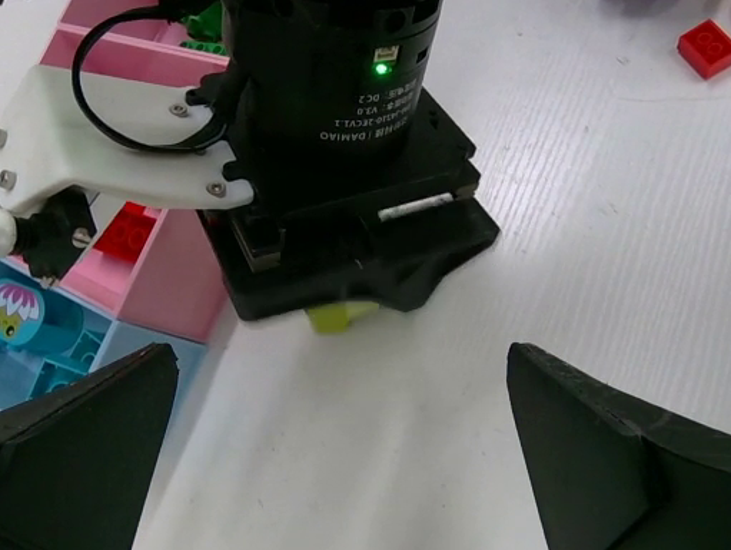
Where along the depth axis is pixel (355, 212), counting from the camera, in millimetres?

The depth is 180 mm.

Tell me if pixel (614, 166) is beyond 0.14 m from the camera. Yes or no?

yes

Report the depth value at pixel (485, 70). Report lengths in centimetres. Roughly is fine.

Estimated at 33 cm.

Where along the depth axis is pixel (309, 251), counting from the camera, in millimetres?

178 mm or so.

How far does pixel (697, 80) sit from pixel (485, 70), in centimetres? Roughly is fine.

~11 cm

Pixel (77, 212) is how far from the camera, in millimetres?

I'd say 158 mm.

